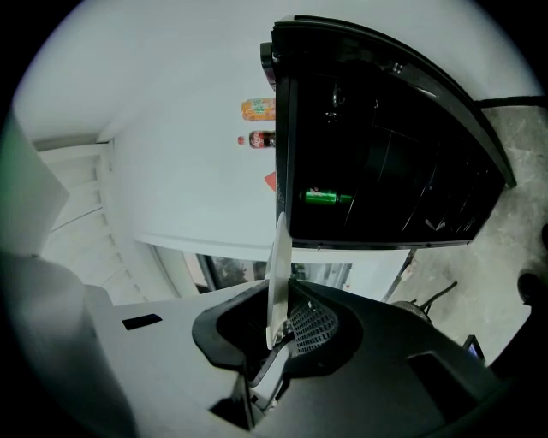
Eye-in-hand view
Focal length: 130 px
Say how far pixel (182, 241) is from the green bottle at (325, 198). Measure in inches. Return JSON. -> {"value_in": 38}
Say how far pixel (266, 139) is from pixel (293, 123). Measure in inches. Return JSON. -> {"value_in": 10}
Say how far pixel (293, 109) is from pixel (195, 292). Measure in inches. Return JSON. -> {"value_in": 77}
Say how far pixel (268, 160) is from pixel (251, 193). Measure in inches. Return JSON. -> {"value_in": 7}
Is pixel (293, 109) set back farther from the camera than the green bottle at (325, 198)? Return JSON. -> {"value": false}
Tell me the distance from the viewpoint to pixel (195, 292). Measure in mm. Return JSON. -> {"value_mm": 1342}
